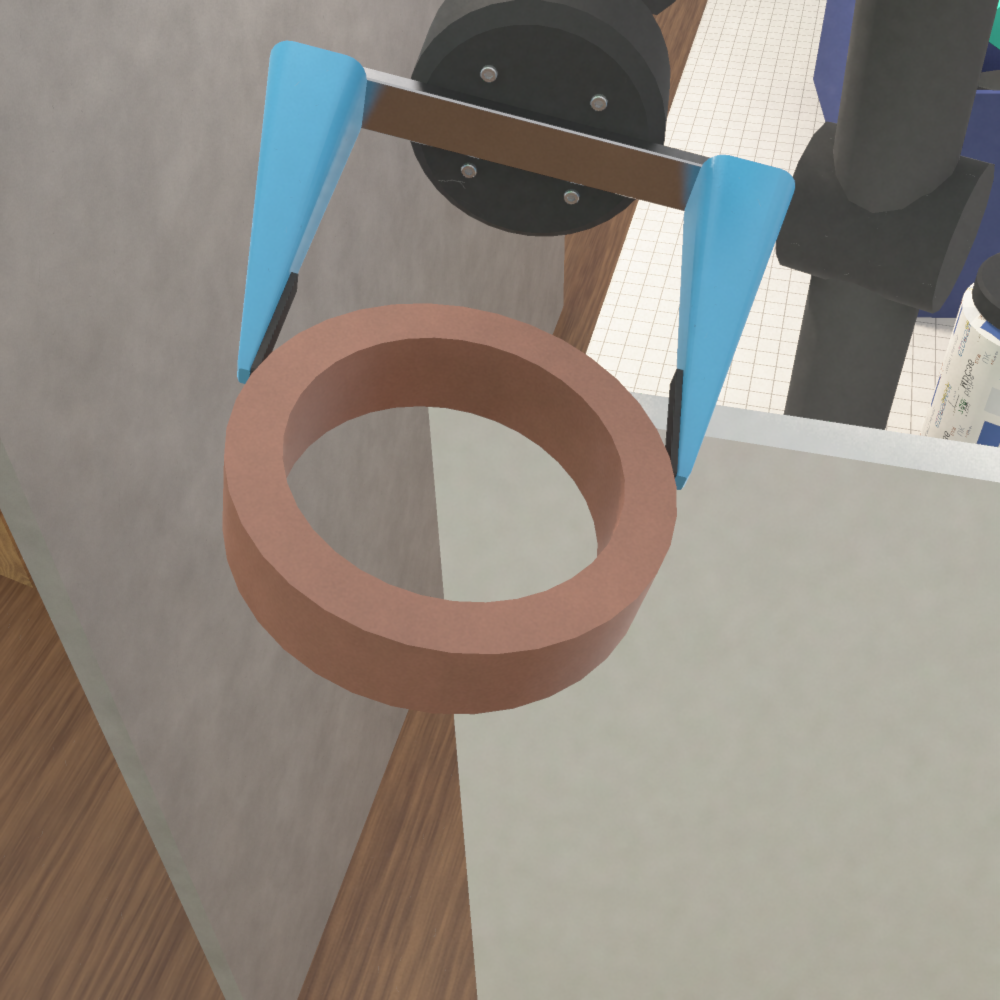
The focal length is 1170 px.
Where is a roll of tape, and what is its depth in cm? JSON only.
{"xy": [403, 626], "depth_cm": 22.7}
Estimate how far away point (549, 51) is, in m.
0.342
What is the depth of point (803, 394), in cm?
63.9
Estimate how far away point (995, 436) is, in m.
0.664
